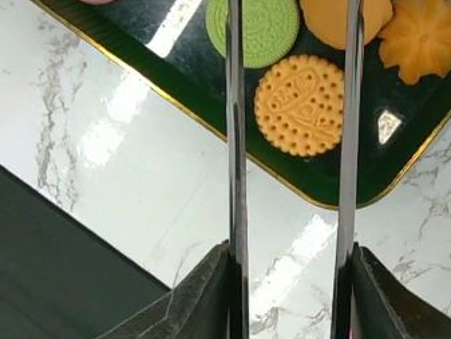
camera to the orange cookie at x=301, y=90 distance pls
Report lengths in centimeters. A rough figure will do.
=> 25 cm
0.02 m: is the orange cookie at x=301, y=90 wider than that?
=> Yes
